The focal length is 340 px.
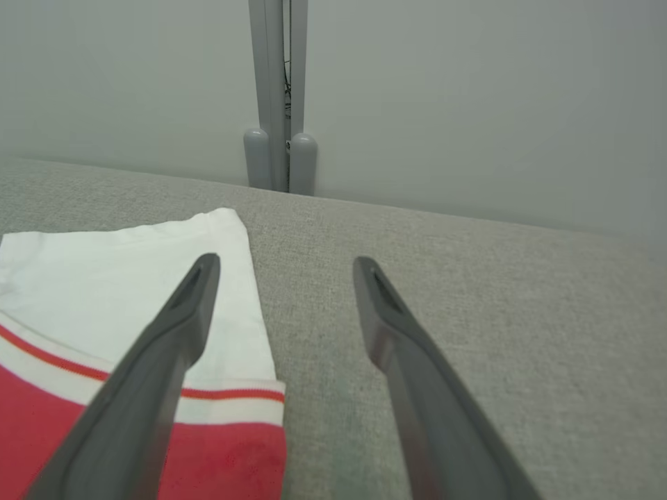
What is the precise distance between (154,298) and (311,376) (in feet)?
0.290

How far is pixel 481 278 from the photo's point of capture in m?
0.207

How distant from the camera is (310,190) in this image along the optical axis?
540 millimetres

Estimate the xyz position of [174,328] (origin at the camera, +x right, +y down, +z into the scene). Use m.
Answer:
(-0.036, 0.018, 0.074)

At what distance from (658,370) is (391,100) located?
14.11 inches

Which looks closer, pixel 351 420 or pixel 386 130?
pixel 351 420

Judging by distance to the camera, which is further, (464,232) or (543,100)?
(543,100)

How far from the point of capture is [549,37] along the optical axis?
0.362 metres

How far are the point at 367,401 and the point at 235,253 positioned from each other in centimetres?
10.7

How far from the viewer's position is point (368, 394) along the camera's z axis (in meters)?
0.147

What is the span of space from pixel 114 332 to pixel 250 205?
0.122m

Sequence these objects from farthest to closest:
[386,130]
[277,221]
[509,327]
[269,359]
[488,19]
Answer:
[386,130], [488,19], [277,221], [509,327], [269,359]

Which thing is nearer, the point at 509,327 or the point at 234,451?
the point at 234,451

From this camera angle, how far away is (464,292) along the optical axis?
196 mm

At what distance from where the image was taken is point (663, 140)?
42.4 centimetres

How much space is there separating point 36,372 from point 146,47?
42.5 centimetres

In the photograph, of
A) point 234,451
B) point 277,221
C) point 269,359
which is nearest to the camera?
point 234,451

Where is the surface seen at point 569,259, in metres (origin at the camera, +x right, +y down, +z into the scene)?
(0.148, 0.006, 0.232)

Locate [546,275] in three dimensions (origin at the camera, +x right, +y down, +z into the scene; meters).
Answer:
(0.126, 0.015, 0.217)

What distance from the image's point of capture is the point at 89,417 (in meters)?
0.054

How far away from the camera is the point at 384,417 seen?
14.2 cm

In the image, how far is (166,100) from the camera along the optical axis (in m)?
0.451

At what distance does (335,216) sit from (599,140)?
0.387 metres
